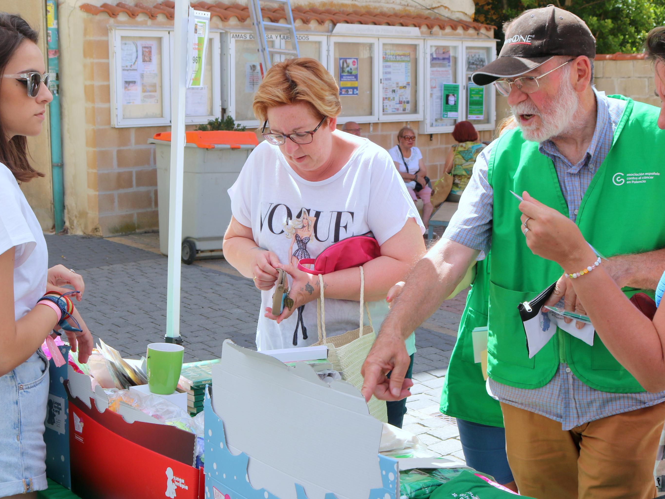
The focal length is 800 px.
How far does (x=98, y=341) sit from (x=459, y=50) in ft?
37.6

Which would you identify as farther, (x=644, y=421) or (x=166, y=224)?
(x=166, y=224)

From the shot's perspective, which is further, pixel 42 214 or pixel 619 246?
pixel 42 214

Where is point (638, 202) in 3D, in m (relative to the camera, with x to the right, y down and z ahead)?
(0.80, -0.12, 2.08)

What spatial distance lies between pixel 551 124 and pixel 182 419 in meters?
1.21

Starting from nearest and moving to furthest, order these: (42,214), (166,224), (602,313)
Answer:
(602,313) → (166,224) → (42,214)

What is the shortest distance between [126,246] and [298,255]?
7051mm

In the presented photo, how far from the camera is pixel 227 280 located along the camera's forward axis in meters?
7.89

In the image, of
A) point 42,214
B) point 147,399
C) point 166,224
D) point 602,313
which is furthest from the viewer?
point 42,214

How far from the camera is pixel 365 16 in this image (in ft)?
38.6

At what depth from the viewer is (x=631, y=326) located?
1.56 metres

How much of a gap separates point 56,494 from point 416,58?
11.4m

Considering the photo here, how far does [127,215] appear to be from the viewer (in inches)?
389

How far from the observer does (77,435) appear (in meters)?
1.93

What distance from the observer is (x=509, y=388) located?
2.29 meters

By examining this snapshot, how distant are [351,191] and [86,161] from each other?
24.7 feet

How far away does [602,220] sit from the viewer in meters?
2.13

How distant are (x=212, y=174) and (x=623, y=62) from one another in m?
6.19

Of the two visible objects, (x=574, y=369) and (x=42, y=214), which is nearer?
(x=574, y=369)

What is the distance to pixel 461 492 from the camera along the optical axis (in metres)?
1.62

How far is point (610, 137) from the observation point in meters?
2.14

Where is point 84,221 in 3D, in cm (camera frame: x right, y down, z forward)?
(-302, -35, 974)

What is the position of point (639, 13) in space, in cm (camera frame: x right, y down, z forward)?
(542, -417, 1407)
